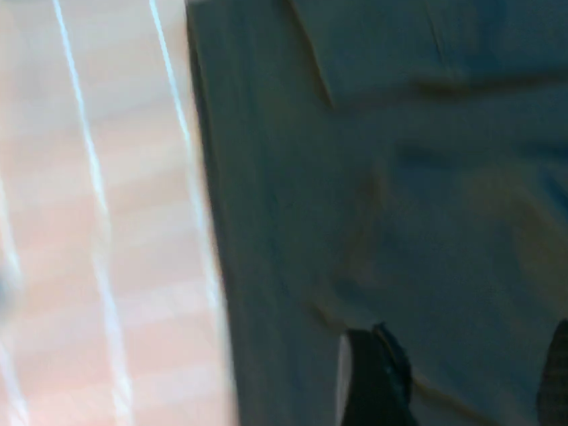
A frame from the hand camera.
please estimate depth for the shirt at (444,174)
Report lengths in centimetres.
I'd estimate 26.6 centimetres.
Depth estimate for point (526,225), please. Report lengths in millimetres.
Close to 261 millimetres.
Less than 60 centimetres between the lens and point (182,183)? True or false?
true
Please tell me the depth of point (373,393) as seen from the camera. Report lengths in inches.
3.7 inches from the camera.
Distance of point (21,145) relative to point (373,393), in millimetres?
I get 239 millimetres.
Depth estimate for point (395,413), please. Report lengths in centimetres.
Somewhere near 9.0 centimetres.
